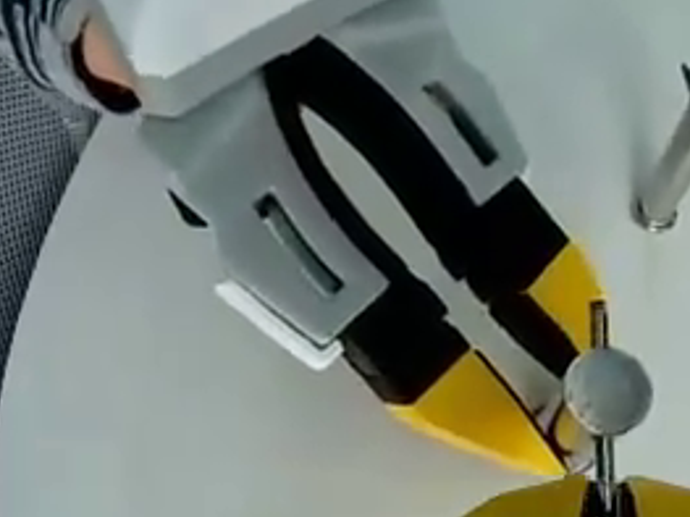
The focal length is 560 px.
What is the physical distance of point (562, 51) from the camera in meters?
0.240

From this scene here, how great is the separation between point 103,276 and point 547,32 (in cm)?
23.5

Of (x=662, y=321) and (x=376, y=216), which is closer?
(x=662, y=321)

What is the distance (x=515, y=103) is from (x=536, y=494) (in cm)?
17.7

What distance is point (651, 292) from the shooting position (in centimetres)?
17.5

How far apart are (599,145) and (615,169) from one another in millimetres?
14

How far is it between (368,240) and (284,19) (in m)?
0.051

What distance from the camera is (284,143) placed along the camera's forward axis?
123mm

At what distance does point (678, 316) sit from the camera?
0.555 ft

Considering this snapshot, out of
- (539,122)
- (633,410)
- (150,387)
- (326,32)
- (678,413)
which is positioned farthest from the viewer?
(539,122)

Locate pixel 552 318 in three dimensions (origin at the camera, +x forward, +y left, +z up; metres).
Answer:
(0.129, -0.050, -0.015)

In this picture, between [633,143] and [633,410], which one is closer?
[633,410]

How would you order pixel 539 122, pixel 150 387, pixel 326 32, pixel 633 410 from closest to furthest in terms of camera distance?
pixel 633 410 → pixel 326 32 → pixel 150 387 → pixel 539 122

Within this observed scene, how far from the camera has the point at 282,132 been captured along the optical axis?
0.124 metres

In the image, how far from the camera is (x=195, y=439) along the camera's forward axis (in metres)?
0.181

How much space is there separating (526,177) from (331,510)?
0.142 metres

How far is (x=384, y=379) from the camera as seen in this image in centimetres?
11.9

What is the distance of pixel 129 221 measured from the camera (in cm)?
22.9

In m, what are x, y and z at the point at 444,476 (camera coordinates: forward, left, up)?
(0.161, -0.027, -0.067)

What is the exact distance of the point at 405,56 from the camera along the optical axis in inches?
5.24

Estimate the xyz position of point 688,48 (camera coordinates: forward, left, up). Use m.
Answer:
(0.233, -0.171, 0.113)

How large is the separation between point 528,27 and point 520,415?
206 mm

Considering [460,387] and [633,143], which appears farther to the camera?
[633,143]
